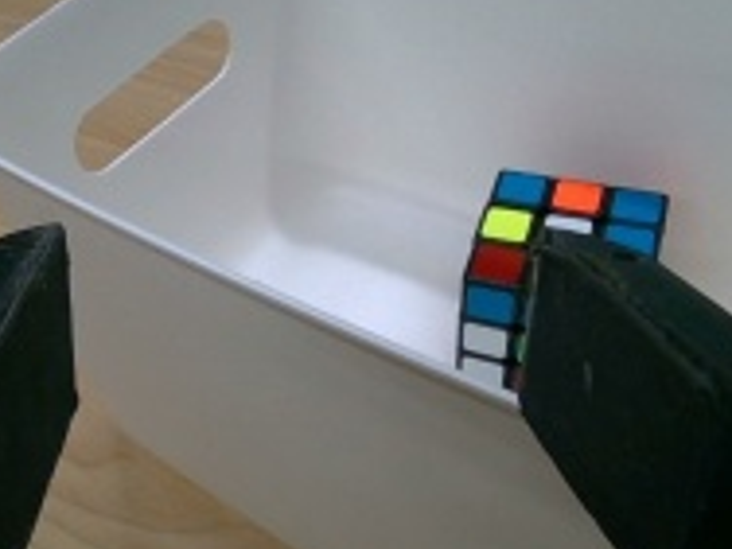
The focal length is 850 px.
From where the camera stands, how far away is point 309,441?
19.9 cm

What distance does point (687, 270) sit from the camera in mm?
329

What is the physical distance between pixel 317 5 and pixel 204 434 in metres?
0.183

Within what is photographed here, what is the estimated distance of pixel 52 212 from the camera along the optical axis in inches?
7.70

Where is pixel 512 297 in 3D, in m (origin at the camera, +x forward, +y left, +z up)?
(0.279, -0.045, -0.007)

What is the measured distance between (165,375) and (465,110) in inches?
6.86

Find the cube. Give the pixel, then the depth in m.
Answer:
(508,227), 0.291 m

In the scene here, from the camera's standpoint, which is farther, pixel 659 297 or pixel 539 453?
pixel 539 453

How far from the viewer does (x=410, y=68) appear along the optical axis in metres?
0.343

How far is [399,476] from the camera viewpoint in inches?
7.23

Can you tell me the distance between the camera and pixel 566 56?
306 mm

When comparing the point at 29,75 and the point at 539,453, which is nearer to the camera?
the point at 539,453

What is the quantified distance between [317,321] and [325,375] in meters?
0.018

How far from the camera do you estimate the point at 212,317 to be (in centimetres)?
18.1

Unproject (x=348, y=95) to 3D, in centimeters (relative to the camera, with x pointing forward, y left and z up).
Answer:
(36.2, 0.9, 7.6)

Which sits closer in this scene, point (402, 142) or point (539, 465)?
point (539, 465)

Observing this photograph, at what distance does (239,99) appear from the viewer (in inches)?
13.30

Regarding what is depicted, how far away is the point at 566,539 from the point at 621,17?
0.191m
